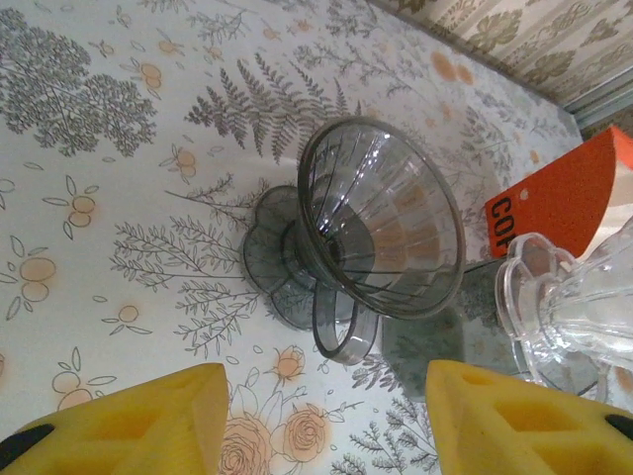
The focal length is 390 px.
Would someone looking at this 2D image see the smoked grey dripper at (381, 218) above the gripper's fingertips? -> yes
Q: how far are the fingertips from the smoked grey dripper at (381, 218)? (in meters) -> 0.149
